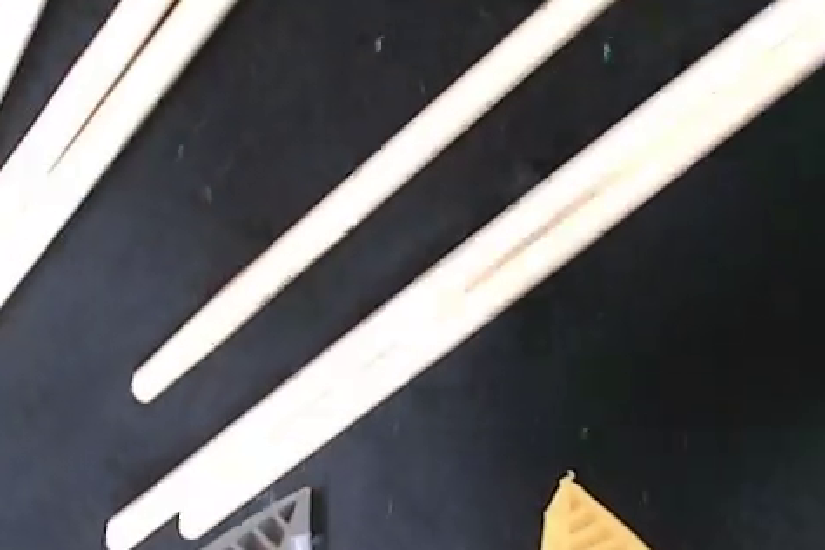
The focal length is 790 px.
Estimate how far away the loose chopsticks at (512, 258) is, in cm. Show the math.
True size ≈ 1.4 cm
Endpoints: (486, 225), (533, 286)
Size in pixels = √((533 - 486)² + (286 - 225)²) = 77 px
Distance = focal length × true size / size in pixels = 790 × 1.4 / 77 = 14.4 cm
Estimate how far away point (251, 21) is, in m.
0.123
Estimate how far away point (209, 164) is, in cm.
13.1
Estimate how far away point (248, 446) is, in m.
0.151
